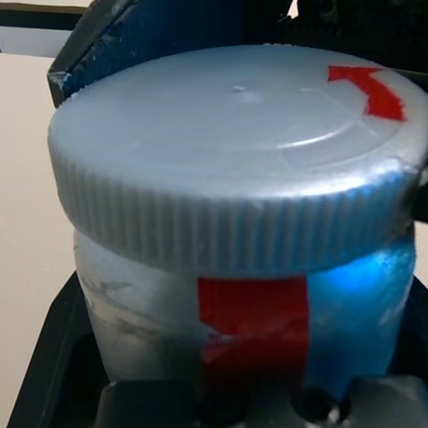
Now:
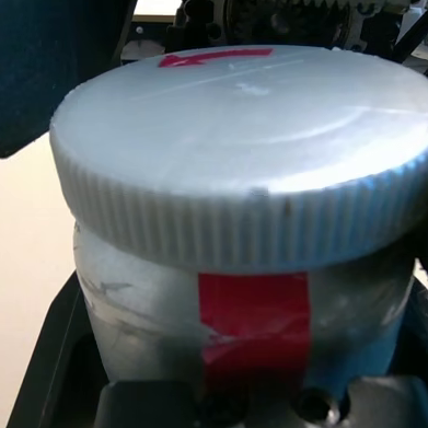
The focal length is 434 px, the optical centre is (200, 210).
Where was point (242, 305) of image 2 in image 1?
moved
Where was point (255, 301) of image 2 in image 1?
moved
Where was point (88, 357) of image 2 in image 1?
on the gripper
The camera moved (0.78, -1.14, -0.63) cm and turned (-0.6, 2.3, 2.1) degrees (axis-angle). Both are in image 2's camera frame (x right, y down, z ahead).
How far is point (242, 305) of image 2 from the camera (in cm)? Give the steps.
Match in image 1: it moved, so can't triangulate
Depth ≈ 6.4 cm
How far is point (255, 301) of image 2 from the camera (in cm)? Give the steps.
Match in image 1: it moved, so can't triangulate
Depth ≈ 6.3 cm
